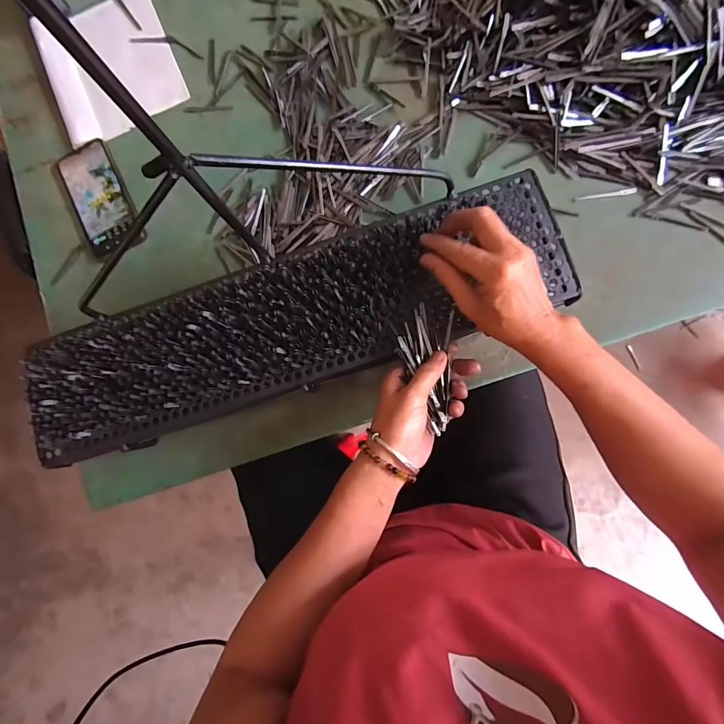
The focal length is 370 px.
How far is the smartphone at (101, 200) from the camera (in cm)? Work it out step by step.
Edges: (74, 150), (117, 248)
Real size across the view: about 14.4 cm
Size in the image = sqrt((117 - 74)^2 + (248 - 150)^2) = 107 px
Depth = focal length * real size / size in the image = 370 * 14.4 / 107 = 49.8 cm
